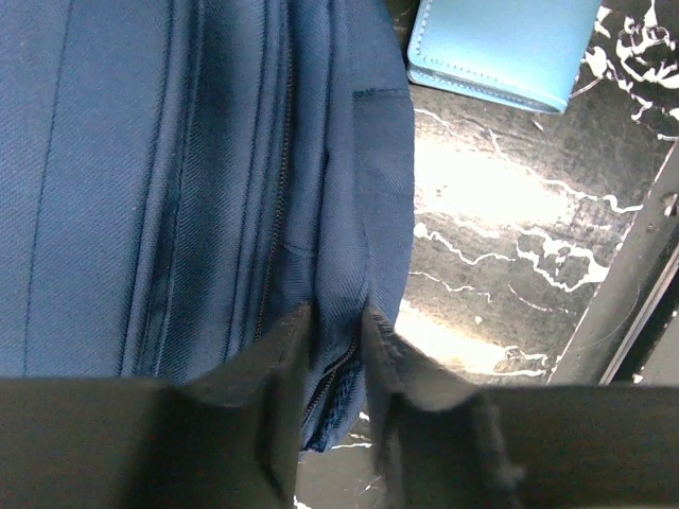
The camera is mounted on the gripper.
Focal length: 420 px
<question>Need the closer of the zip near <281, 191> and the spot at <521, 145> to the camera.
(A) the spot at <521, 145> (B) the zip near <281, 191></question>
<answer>B</answer>
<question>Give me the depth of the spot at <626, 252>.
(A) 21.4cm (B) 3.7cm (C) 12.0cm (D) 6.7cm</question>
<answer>A</answer>
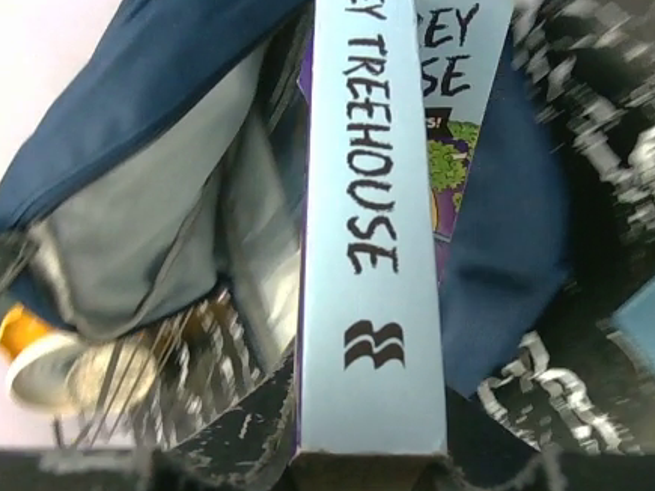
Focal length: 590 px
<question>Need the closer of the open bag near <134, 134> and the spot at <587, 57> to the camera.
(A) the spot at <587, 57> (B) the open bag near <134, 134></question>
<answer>B</answer>
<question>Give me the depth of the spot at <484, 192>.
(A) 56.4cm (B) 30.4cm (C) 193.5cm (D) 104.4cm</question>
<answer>B</answer>
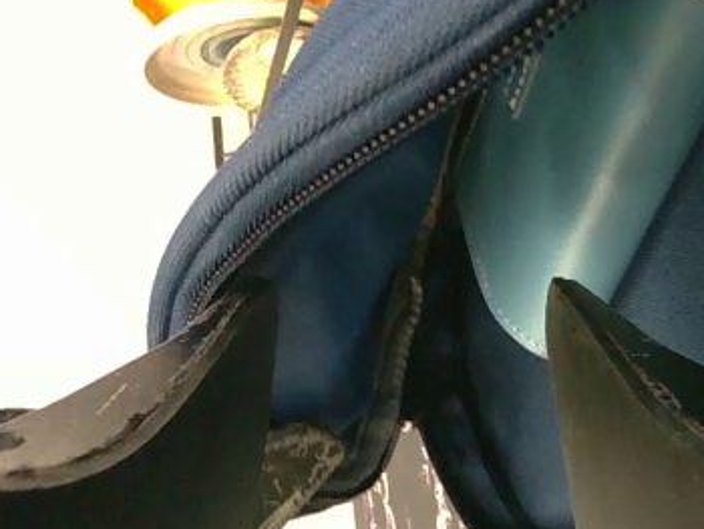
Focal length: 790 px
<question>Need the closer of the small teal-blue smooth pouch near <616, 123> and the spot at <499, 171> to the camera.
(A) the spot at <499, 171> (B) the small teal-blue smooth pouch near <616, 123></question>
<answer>B</answer>
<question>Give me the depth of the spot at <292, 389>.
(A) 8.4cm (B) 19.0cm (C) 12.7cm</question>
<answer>B</answer>
